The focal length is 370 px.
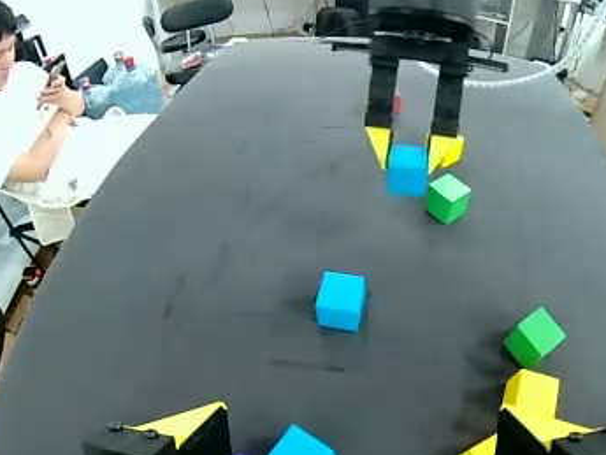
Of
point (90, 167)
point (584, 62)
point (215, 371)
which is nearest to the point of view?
point (215, 371)

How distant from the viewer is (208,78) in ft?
2.031

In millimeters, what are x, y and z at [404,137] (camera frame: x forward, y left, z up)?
(428, -120, 111)

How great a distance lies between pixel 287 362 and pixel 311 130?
297mm

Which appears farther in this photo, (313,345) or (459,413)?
(313,345)

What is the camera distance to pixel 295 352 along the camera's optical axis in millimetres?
259

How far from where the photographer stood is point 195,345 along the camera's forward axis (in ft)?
0.891

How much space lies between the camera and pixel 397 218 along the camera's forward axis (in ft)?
1.113

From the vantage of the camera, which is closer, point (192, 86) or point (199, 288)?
point (199, 288)

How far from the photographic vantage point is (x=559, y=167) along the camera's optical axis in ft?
1.239

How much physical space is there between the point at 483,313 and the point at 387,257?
0.095 meters

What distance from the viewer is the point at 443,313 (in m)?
0.267

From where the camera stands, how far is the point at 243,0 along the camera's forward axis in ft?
8.689

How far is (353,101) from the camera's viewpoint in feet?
1.640

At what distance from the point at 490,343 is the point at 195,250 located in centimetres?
26.8

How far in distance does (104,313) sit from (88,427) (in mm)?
106

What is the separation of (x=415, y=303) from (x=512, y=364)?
9.1 cm

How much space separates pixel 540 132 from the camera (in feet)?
1.414

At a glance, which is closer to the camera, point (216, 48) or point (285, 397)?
point (285, 397)

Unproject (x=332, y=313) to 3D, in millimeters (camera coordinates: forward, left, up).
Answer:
(253, -20, -60)

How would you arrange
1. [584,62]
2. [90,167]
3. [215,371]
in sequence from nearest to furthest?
[215,371], [90,167], [584,62]

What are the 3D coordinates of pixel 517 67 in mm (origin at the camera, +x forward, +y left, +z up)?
(592, -401, 332)

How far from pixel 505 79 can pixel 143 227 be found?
0.606 metres
